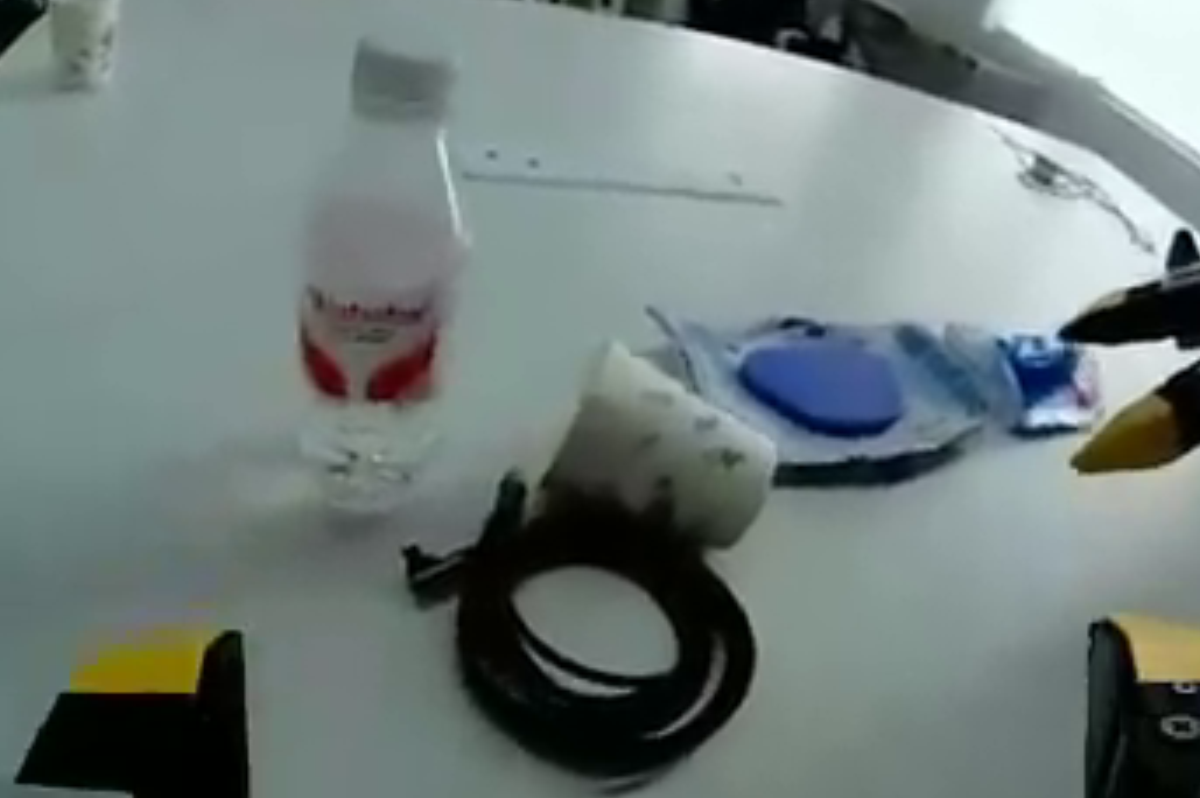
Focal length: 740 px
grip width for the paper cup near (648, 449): 0.048m
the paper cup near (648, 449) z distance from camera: 0.272m
